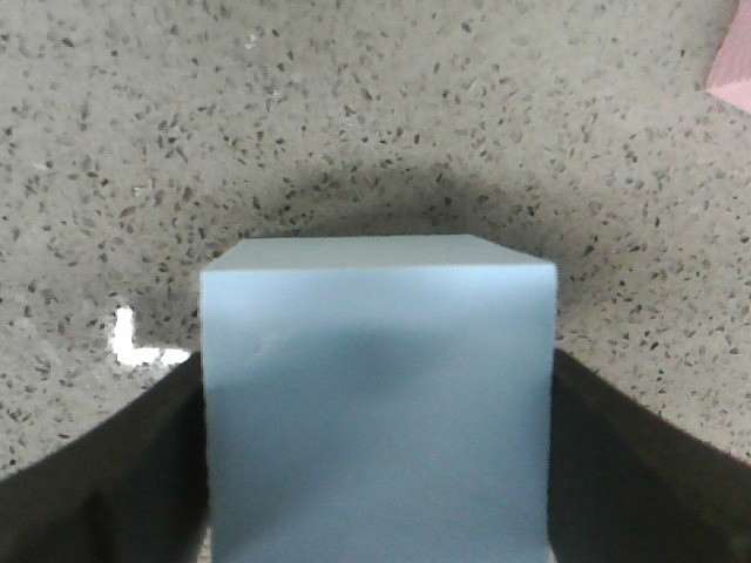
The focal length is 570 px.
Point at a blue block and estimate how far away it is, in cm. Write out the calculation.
Pixel: (379, 366)
Opposite edges: (207, 399), (549, 399)
Size in pixels = 549 - 207 = 342 px
Physical size: about 5.9 cm
Depth = focal length * physical size / size in pixels = 570 * 5.9 / 342 = 9.8 cm
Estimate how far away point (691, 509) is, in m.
0.07
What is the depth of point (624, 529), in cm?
8.0
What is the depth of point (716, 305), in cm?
17.1
